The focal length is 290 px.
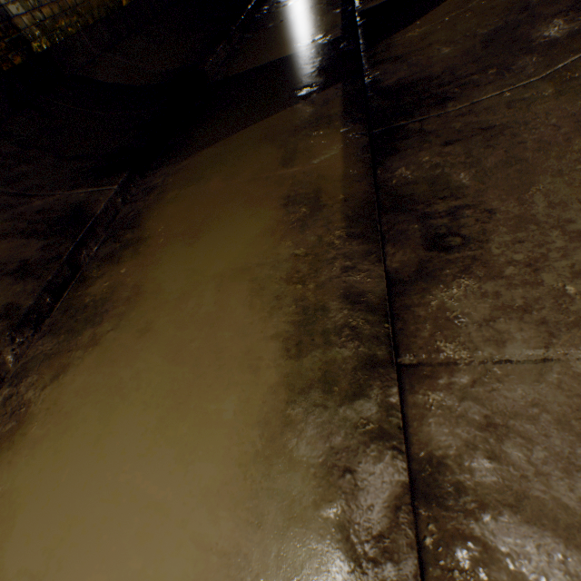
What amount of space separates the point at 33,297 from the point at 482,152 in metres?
2.12

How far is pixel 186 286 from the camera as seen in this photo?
1.36 metres

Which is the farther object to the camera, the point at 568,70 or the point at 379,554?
the point at 568,70

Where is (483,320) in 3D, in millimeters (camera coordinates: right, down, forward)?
(512, 78, 771)

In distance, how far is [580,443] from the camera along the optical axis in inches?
22.5

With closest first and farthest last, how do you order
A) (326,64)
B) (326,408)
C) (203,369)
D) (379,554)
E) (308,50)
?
(379,554)
(326,408)
(203,369)
(326,64)
(308,50)

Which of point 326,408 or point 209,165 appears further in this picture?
point 209,165

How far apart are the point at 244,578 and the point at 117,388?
768 millimetres

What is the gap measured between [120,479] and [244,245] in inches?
39.9

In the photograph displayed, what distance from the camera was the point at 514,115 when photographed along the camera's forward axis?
119 cm

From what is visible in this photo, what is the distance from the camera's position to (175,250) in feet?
5.10

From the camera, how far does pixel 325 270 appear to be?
1198mm

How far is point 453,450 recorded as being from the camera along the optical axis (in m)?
0.63

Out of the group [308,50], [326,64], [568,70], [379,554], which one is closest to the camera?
[379,554]

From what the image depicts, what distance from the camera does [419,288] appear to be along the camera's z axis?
0.89m

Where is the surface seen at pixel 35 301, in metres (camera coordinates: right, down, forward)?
(-1.26, 0.06, 1.44)

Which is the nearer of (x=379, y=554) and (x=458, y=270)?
(x=379, y=554)

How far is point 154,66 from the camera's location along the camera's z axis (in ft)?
11.7

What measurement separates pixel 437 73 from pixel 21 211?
2753 mm

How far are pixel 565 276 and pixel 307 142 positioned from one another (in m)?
1.56

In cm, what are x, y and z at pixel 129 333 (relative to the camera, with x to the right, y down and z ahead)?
(-71, 19, 128)

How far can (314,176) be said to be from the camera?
1.62 m

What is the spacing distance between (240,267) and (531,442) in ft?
3.69
